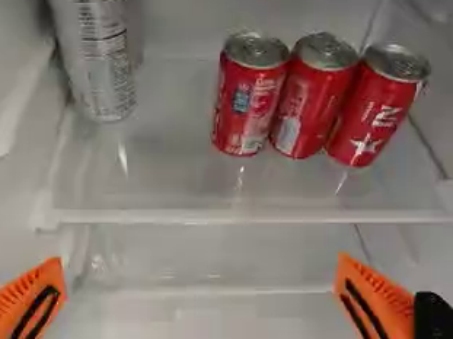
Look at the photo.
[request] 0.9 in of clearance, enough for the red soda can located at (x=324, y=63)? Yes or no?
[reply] No
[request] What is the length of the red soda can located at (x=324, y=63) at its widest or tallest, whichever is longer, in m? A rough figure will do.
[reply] 0.11 m end to end.
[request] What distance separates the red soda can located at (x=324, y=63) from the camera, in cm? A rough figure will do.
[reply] Roughly 28 cm from the viewpoint.
